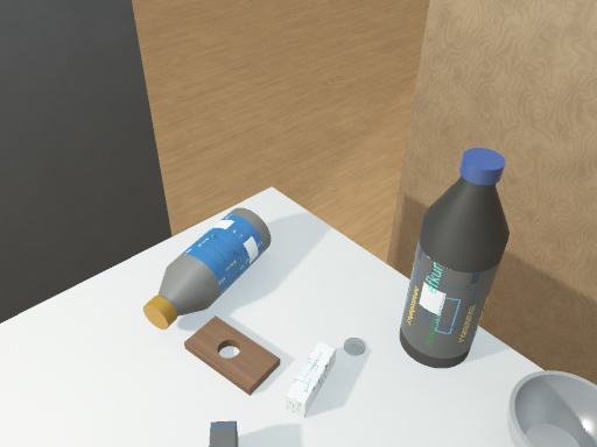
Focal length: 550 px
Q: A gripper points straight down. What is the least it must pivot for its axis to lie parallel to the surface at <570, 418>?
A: around 38°
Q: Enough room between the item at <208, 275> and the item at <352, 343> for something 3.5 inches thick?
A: yes
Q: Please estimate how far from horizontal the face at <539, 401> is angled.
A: around 61°
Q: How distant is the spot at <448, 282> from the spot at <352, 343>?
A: around 5.0 inches
